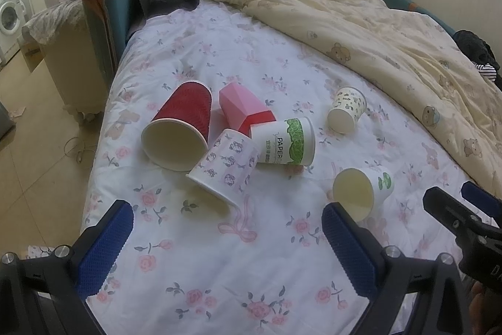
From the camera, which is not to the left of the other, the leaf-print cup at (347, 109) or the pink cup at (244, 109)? the leaf-print cup
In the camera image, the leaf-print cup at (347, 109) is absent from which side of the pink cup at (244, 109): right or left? left
